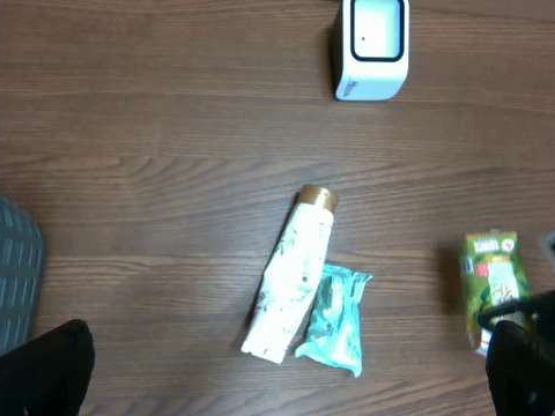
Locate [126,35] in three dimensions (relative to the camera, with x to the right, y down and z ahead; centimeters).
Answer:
(-20.2, -23.2, 50.4)

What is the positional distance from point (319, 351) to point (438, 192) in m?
0.27

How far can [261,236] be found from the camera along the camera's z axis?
1.556 feet

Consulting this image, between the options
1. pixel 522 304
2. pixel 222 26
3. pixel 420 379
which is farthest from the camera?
pixel 222 26

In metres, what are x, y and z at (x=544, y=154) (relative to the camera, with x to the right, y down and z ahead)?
(0.404, -0.082, 0.557)

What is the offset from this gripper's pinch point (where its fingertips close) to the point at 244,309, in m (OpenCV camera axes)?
(-0.041, 0.088, 0.359)

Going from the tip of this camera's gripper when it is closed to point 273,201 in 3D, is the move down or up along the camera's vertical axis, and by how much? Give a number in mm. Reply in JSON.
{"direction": "up", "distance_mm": 42}

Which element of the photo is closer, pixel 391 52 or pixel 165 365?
pixel 165 365

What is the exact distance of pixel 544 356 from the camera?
0.07m

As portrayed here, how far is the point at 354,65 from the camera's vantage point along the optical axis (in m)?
0.47

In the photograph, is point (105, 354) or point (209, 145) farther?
point (209, 145)

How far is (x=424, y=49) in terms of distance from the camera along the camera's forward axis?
565 millimetres

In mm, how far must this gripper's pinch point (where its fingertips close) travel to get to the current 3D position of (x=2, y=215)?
336

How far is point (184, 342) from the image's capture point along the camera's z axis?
1.433ft

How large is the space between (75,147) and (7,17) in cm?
19.9

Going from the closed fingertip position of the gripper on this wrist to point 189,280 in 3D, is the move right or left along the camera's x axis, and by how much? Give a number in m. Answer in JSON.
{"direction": "left", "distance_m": 0.107}

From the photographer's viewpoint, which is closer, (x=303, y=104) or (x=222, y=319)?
(x=222, y=319)

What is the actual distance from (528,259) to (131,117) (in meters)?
0.57

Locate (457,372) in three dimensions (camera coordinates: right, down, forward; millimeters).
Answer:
(230, 211, 472)

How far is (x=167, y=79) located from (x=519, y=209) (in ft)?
1.73

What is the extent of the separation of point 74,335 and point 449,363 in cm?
49.8

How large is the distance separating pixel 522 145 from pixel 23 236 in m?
0.66

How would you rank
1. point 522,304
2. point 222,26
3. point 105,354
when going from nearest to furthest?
point 522,304 → point 105,354 → point 222,26

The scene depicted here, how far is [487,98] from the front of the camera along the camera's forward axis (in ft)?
1.85

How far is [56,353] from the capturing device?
0.08 metres

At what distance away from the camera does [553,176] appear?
0.55 m

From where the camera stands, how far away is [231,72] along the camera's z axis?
51.4 cm
